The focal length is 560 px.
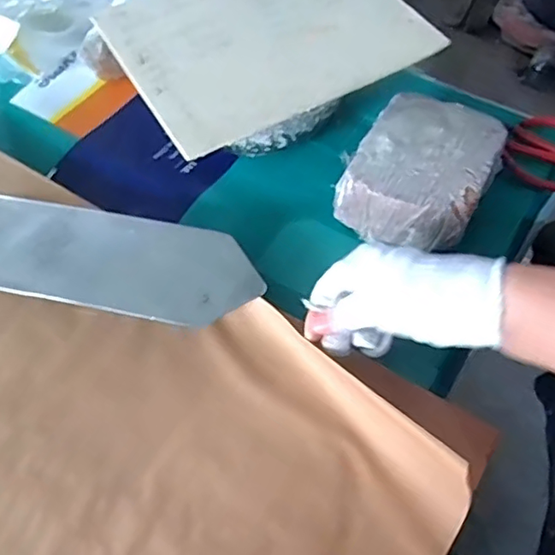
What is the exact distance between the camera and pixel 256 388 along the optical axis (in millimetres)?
441

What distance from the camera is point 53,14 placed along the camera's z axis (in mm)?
646

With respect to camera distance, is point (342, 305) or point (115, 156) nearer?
point (342, 305)

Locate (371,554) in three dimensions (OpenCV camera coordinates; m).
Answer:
(0.065, 0.192, 0.372)

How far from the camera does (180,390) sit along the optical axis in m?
0.438

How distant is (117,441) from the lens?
41.8 centimetres

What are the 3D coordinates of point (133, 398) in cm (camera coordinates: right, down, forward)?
(-11.4, 9.7, 43.4)

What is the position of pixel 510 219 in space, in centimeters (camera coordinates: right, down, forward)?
(23.2, -5.6, 57.0)

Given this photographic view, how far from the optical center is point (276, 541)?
379 millimetres

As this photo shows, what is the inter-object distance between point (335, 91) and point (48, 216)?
29.1cm

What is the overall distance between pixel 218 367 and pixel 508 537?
0.823 m

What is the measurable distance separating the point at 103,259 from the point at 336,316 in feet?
0.701

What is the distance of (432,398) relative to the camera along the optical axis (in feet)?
1.440

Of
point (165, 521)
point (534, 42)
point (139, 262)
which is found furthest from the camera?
point (534, 42)

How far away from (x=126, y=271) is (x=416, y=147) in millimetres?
281

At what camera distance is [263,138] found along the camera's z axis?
0.555 metres

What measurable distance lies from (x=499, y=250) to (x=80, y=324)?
40.5cm

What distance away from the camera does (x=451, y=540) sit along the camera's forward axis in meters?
0.370

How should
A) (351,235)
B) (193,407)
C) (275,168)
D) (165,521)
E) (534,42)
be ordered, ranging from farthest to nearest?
(534,42) > (275,168) > (351,235) > (193,407) > (165,521)

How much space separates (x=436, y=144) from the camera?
20.60 inches

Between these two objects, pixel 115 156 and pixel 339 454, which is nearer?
pixel 339 454

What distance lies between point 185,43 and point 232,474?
420mm

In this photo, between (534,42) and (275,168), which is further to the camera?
(534,42)
